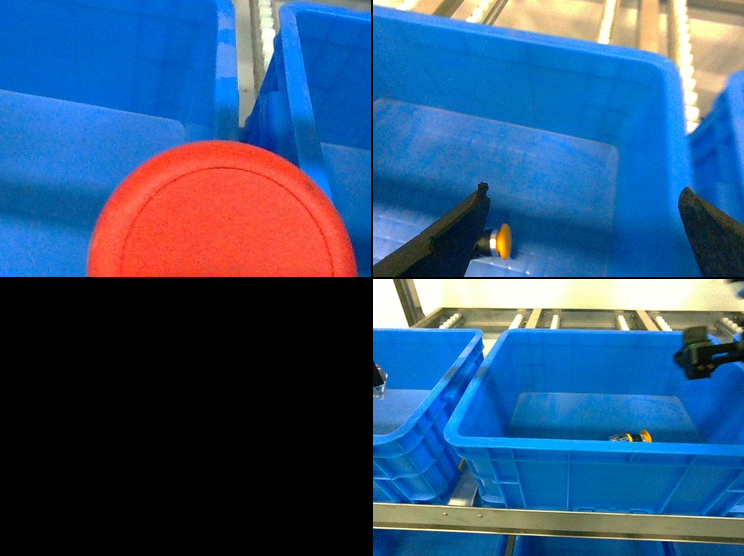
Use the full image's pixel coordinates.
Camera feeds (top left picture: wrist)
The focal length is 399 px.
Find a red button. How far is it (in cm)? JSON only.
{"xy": [222, 261], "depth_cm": 6.4}
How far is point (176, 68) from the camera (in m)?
0.393
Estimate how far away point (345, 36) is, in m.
0.351
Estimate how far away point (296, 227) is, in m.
0.065
